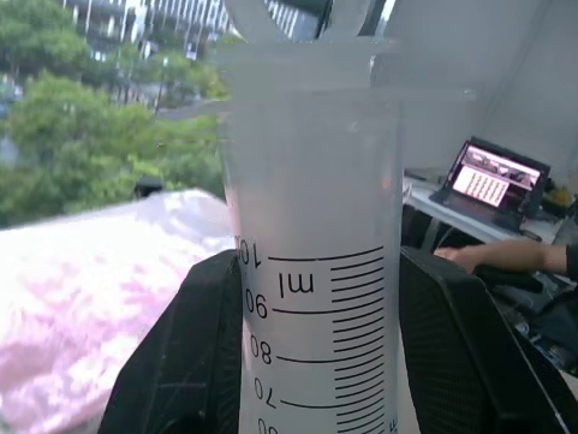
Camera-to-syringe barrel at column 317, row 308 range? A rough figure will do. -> About 9cm.
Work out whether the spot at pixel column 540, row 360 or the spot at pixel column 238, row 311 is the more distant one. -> The spot at pixel column 238, row 311.
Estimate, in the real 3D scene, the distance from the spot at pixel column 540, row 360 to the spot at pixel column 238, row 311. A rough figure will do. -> About 5cm.
